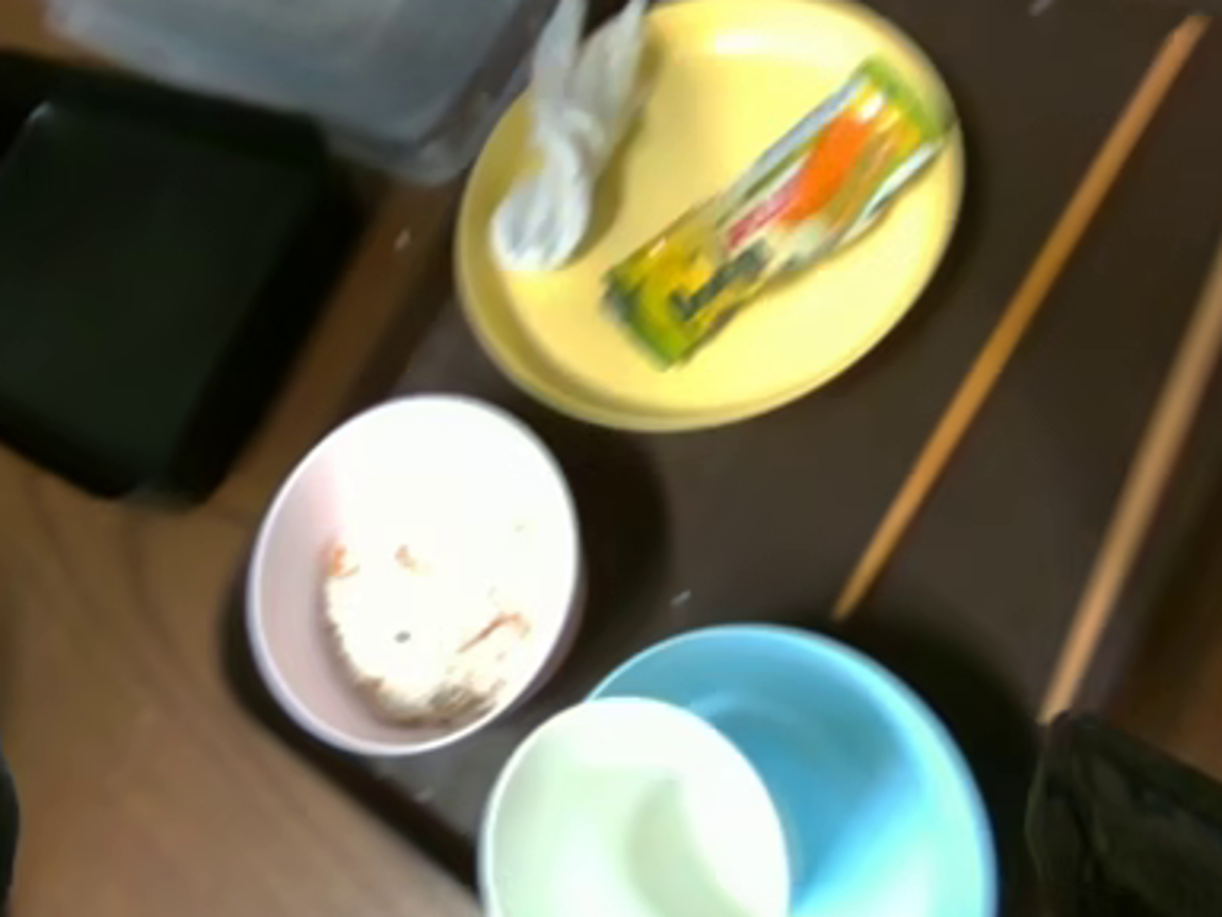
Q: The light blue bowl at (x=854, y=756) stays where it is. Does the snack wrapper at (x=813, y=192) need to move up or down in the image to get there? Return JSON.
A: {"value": "down"}
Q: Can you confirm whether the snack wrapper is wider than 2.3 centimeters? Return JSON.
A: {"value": true}
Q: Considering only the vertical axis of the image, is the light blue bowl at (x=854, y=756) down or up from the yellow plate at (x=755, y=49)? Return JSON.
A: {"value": "down"}
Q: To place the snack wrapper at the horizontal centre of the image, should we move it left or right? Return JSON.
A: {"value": "left"}
